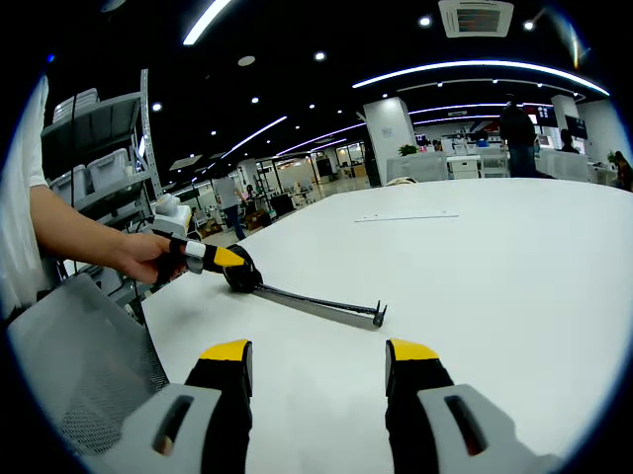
In camera coordinates, the case at <242, 276> has a depth of 358 mm.
Checking point <259, 234> against point <284, 173>, the farther from the camera turns out to be point <284, 173>.
The nearer to the camera, of point <412, 168> and point <452, 292>, is point <452, 292>.
Comparing how far point <374, 370> and point <356, 155> are from the camera, the farther is point <356, 155>.
From where the picture was taken, point <397, 286> is about 268 mm away.
Going straight from the case at <242, 276> to point <356, 155> covers 5670 mm.
